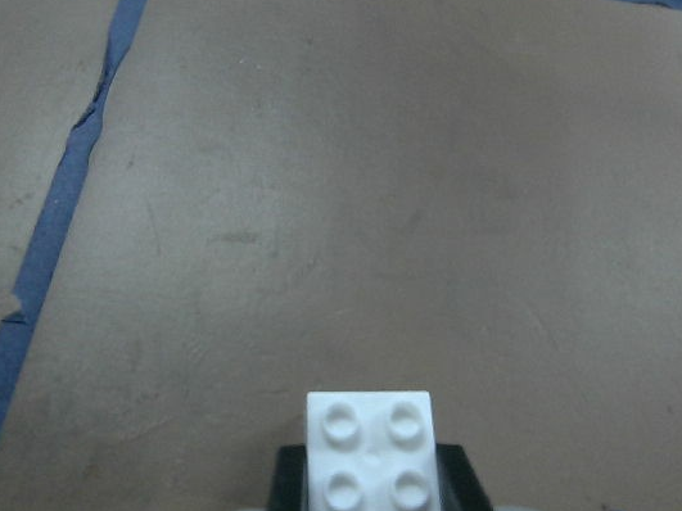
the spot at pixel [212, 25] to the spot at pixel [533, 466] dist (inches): 8
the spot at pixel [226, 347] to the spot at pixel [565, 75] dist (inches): 7
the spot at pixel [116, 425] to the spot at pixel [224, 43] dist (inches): 6
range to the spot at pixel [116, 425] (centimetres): 16
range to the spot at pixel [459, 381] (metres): 0.18
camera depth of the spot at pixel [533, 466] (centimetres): 17
